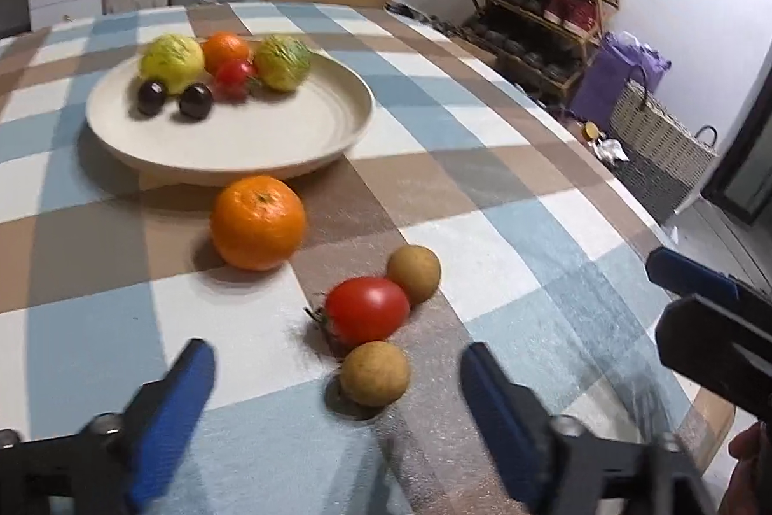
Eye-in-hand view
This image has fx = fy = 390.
The breadth of the red tomato located at column 369, row 308 is about 3.8 centimetres.
The vector from the cream plate located at column 281, row 135 to the red tomato located at column 369, row 308 has a length of 16.7 centimetres.
